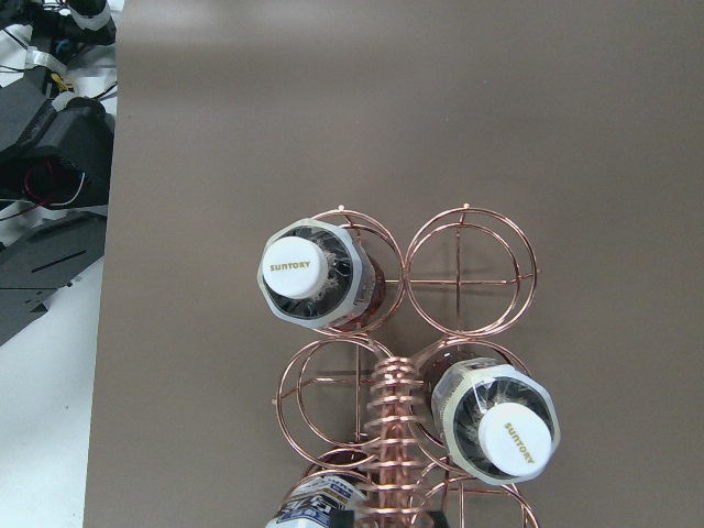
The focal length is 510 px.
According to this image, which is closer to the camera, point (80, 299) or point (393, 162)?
point (393, 162)

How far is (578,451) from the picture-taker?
0.440 meters

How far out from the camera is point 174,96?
481 millimetres

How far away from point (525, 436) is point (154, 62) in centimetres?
45.4

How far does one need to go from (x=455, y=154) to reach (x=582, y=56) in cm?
14.5

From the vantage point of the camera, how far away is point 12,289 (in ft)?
1.582

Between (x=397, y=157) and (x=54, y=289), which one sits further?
(x=54, y=289)

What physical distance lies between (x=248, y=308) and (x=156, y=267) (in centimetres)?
9.3

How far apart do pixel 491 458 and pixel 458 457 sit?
3.3 centimetres

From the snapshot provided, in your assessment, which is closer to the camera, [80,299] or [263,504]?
[263,504]

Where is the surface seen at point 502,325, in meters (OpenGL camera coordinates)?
(0.132, -0.051, -0.451)

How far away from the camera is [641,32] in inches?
18.09

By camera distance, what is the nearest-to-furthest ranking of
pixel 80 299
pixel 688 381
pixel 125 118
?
1. pixel 688 381
2. pixel 125 118
3. pixel 80 299

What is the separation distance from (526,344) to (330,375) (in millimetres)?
175

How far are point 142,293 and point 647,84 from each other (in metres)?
0.495

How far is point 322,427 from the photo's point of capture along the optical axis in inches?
17.91

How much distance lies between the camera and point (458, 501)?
0.444 meters

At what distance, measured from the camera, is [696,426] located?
1.428 feet

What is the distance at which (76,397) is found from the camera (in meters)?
0.574

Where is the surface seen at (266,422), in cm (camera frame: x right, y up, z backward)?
(-7.7, -14.0, -45.8)

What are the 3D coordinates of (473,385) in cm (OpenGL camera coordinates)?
(6.4, -6.3, -27.3)

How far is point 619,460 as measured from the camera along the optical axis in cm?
43.8

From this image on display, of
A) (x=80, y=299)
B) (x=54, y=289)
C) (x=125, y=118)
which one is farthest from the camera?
(x=80, y=299)
